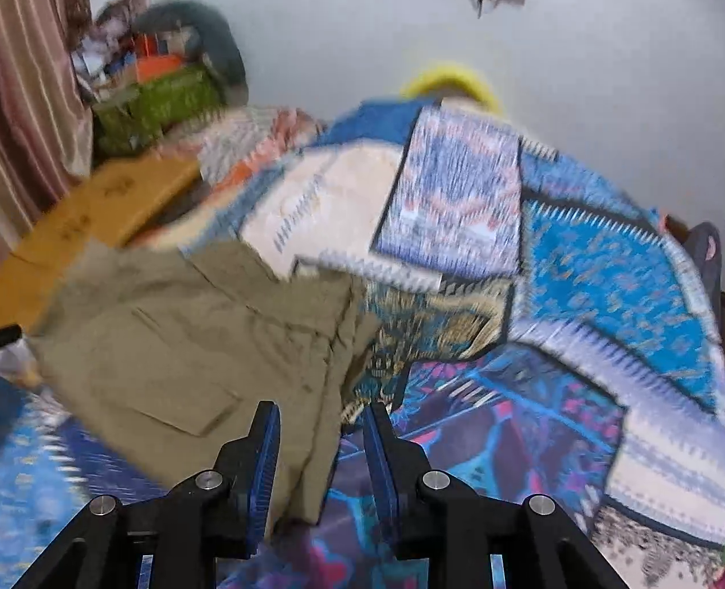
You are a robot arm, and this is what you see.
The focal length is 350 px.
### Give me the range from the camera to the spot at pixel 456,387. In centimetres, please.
Approx. 20.3 centimetres.

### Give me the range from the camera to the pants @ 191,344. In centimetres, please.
Approx. 19.7 centimetres.

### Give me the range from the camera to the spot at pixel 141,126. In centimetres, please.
Approx. 110.5 centimetres.

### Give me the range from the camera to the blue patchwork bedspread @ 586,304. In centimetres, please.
Approx. 26.5 centimetres.

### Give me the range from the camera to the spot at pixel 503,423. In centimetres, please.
Approx. 18.8 centimetres.

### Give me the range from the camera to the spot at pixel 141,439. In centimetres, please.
Approx. 15.7 centimetres.

